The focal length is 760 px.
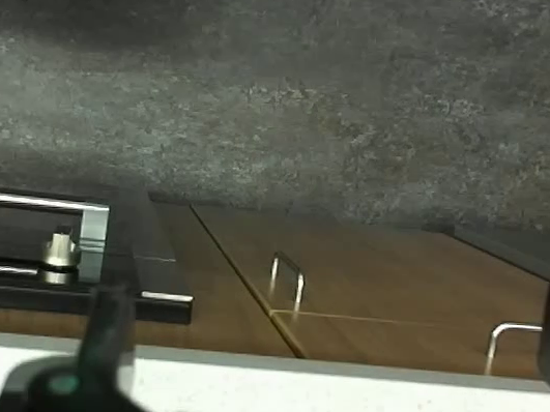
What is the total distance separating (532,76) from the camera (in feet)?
5.039

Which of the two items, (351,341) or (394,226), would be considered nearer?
(351,341)

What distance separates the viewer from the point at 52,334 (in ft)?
1.809

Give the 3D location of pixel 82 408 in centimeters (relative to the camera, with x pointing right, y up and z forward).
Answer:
(-2.8, -2.9, 10.7)

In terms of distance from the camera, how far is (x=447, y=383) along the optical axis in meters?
0.548

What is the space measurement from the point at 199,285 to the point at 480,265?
514 millimetres

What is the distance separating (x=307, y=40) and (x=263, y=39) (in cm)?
8.2

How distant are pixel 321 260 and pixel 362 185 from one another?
51.2 centimetres

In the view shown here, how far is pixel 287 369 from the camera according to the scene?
0.521 m

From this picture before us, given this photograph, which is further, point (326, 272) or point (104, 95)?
point (104, 95)

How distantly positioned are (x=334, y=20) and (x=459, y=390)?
3.273 ft

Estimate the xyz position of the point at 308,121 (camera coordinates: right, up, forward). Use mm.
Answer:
(59, 159, 1443)

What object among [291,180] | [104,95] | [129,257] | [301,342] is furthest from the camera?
[291,180]

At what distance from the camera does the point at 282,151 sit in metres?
1.440

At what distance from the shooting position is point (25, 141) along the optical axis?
1326mm

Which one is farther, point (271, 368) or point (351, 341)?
point (351, 341)

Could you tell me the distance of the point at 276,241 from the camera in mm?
1092

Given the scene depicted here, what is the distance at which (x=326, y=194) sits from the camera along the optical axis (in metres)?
1.474

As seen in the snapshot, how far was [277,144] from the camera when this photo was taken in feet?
4.711

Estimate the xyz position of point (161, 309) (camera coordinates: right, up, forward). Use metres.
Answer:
(-0.096, -0.087, 0.631)

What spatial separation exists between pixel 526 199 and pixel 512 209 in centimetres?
3.6

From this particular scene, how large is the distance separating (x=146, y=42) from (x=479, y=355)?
0.891 m

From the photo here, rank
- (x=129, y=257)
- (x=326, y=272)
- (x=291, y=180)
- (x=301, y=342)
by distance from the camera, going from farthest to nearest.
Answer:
(x=291, y=180)
(x=326, y=272)
(x=129, y=257)
(x=301, y=342)
